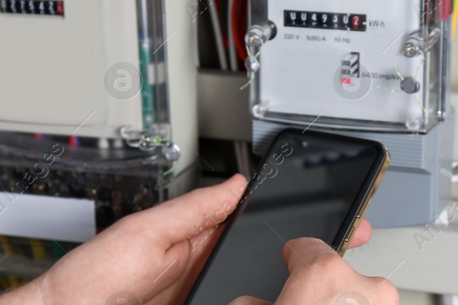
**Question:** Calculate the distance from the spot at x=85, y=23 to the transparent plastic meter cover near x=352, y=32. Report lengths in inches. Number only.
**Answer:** 6.7

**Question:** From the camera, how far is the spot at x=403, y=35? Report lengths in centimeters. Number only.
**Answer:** 73.6

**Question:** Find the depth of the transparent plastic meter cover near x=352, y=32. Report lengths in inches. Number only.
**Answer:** 29.4

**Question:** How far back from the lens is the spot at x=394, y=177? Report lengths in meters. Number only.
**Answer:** 0.774

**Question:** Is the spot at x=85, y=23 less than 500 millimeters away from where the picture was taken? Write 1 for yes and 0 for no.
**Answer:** 0

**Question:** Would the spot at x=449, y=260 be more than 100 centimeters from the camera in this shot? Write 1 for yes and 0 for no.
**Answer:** 0

